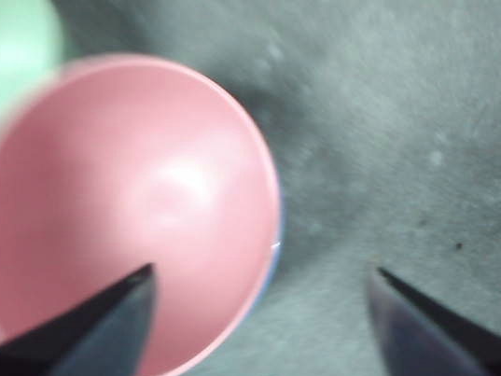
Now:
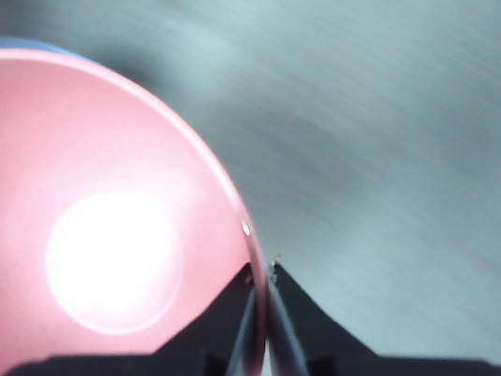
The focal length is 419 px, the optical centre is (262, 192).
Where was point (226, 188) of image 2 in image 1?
moved
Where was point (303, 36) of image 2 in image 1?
[486, 88]
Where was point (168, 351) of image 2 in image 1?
on the gripper
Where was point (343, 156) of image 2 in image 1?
out of view
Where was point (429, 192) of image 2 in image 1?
out of view
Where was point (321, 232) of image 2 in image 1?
hidden
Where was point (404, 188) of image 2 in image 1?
out of view
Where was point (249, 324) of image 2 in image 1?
on the gripper
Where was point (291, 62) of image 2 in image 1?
[466, 119]
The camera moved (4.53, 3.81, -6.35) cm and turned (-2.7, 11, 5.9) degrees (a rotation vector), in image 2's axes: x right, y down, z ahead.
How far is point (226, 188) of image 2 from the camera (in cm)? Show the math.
Same point in image 1: it moved, so can't triangulate
Depth ≈ 11.9 cm
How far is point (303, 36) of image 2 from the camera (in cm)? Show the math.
Same point in image 1: (486, 88)
Lens distortion: small
Corrected for the turn = (486, 88) rotated by (2.7, -11, -5.9) degrees = (382, 58)
Parallax in x = 382 - 303 = 79 px
Pixels from centre = 382 - 262 = 120 px
Depth = (focal length * move right - pixels from centre * move ahead) / parallax = (419 * 4.53 - 120 * (-6.35)) / 79 = (1898.07 - (-762)) / 79 = 2660.07 / 79 = 33.7 cm
